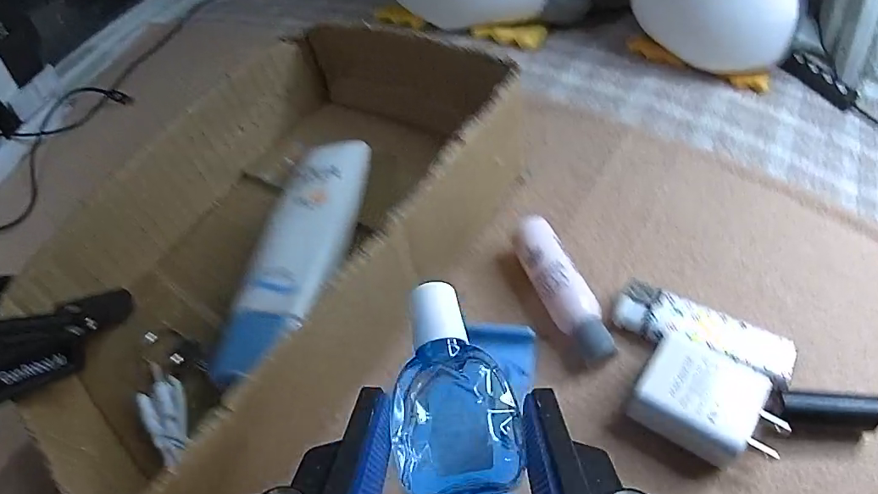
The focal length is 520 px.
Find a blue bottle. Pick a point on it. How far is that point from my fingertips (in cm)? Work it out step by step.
Where the fingertips would meet: pixel (459, 412), depth ≈ 12.9 cm
Blue bottle: pixel (458, 426), depth ≈ 11.1 cm
Ahead = object depth - fingertip depth = 11.1 - 12.9 = -1.8 cm
Right of the fingertips ≈ -0.1 cm
Down from the fingertips ≈ -0.2 cm
Total distance = √(ahead² + right² + down²) = √((-1.8)² + (-0.1)² + (-0.2)²) = 1.8 cm
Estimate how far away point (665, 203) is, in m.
0.253
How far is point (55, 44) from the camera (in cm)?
46.7
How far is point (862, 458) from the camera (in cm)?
16.0
